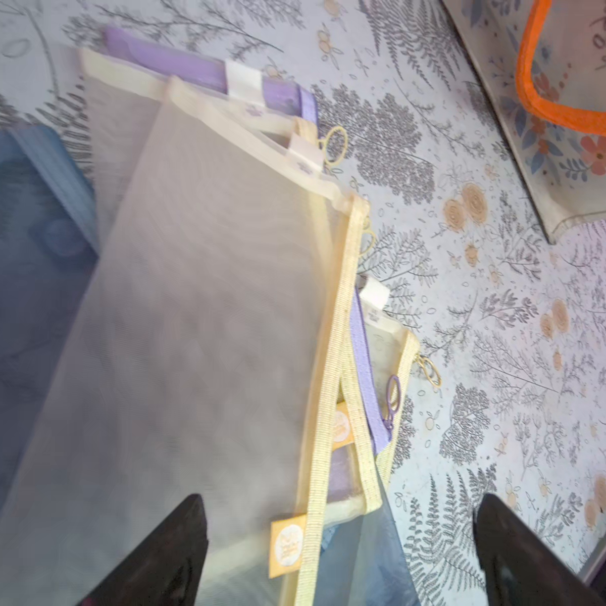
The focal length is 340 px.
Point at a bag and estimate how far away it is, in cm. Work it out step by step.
Location: (191, 400)
Edge pixels: (68, 338), (332, 440)
Size in pixels = sqrt((332 - 68)**2 + (440 - 338)**2) = 283 px
Physical size ~ 12.4 cm
Depth = focal length * physical size / size in pixels = 340 * 12.4 / 283 = 14.9 cm
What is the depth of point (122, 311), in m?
0.154
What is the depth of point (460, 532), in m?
0.256
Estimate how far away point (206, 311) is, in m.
0.175
